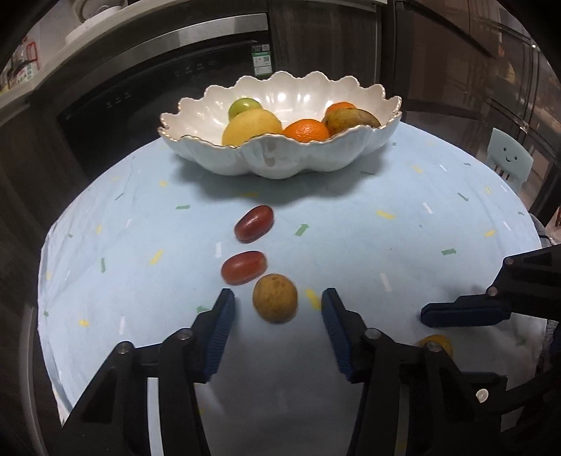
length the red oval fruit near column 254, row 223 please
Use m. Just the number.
0.034

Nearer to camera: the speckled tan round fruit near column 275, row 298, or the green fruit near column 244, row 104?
speckled tan round fruit

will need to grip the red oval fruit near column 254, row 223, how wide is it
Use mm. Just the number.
20

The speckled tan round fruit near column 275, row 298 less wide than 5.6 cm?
yes

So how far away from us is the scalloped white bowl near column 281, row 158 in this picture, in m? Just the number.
0.142

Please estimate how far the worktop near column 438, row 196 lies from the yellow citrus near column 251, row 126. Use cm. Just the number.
19.5

